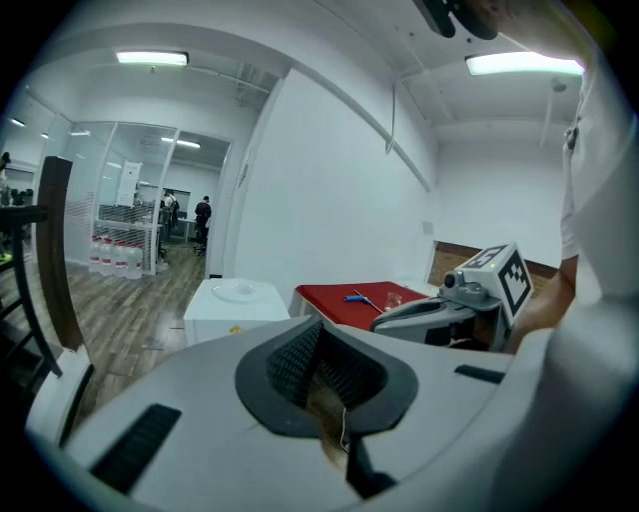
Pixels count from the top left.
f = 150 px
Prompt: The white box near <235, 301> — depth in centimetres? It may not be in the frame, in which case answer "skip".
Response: 40.2

